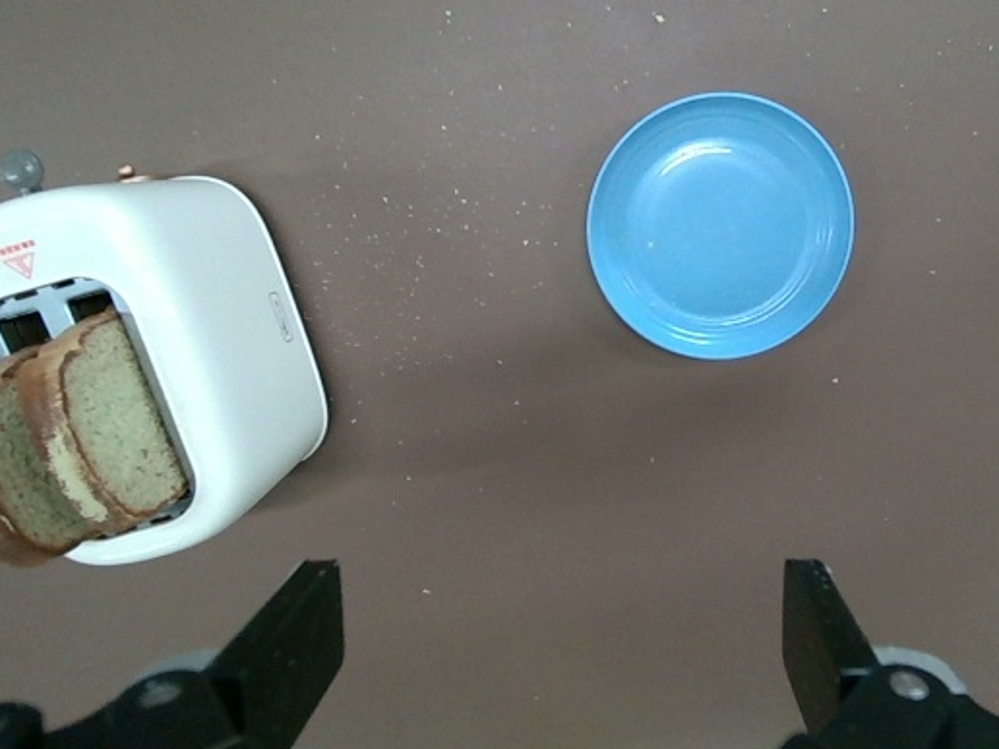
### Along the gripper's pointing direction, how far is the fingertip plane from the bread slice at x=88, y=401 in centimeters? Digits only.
20.9

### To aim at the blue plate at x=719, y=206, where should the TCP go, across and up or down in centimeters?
9.0 to the right, 9.2 up

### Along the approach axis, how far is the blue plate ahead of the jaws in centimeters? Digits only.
41.2

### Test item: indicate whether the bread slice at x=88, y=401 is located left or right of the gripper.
left

